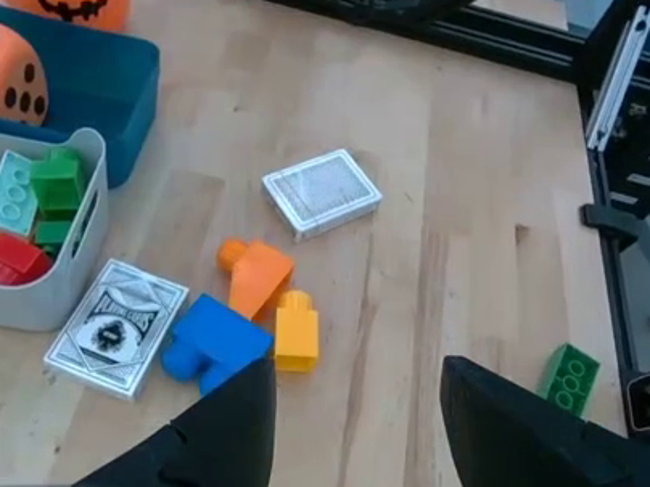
To approach the blue brick at (218, 343) from its side facing toward the gripper, should you come in from the left or right, in the camera's view?
Right.

Approaching the green brick at (571, 368) to sweep it apart from the yellow brick at (296, 335): come at it from the left or right, in camera terms?
Left.

If the image is given a quarter turn counterclockwise, would the green brick at (571, 368) end up below or above the yellow brick at (296, 335)?
Above.

If the blue brick at (218, 343) must end up exactly halfway across the photo, which way does it travel, right or left?
Right.

